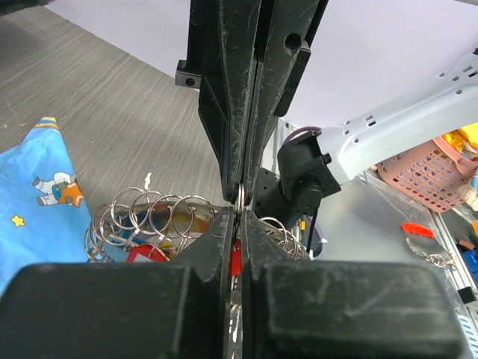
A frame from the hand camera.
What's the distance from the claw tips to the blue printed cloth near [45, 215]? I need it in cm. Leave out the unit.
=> 25.1
